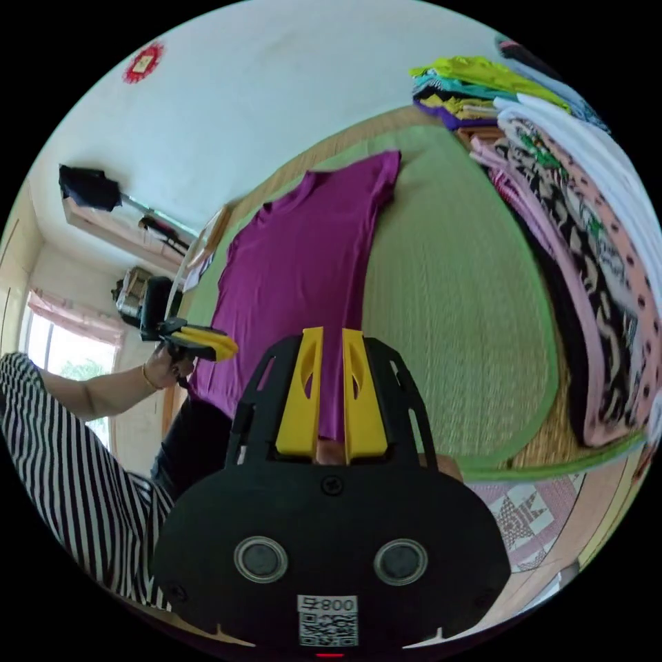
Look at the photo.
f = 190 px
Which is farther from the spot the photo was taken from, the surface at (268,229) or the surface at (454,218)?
the surface at (268,229)
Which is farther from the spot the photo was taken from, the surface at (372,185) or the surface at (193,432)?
the surface at (193,432)
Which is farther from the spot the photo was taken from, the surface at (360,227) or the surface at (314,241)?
the surface at (314,241)
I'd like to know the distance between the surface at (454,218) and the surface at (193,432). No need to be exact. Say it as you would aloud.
one thousand twenty-seven millimetres
